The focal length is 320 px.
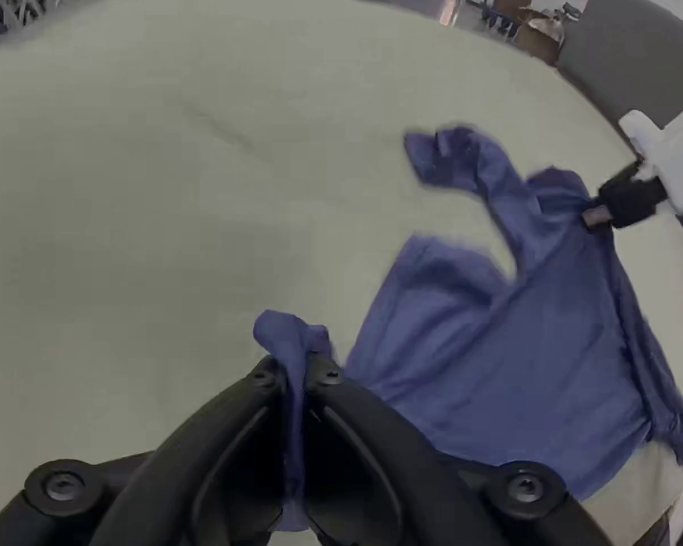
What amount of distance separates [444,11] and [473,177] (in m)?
5.095

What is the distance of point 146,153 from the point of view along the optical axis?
0.285m

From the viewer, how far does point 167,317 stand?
217 millimetres

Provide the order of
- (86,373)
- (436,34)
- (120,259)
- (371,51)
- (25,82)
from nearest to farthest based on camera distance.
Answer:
(86,373)
(120,259)
(25,82)
(371,51)
(436,34)

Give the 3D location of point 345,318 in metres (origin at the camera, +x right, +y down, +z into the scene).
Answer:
(0.003, 0.036, 0.256)

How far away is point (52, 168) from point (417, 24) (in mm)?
1063

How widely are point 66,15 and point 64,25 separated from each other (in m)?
0.136

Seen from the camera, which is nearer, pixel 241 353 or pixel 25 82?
pixel 241 353

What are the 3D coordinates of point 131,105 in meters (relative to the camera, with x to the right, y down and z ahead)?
(-0.273, -0.213, 0.318)

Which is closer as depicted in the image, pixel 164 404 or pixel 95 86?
pixel 164 404

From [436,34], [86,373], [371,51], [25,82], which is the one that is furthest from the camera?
[436,34]

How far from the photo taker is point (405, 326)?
0.700ft

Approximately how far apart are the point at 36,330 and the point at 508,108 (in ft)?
2.687

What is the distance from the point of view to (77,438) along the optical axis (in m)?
0.155

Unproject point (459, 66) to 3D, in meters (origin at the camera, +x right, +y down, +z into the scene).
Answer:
(0.309, -0.483, 0.647)

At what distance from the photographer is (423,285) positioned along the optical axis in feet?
0.827

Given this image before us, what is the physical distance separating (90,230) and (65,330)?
0.319 feet

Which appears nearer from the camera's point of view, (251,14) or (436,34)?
(251,14)

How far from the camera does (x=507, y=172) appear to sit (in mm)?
375

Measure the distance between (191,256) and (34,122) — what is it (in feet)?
1.121

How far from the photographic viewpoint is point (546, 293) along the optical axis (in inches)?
10.91

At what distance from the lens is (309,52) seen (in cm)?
49.3

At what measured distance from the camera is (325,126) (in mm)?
375
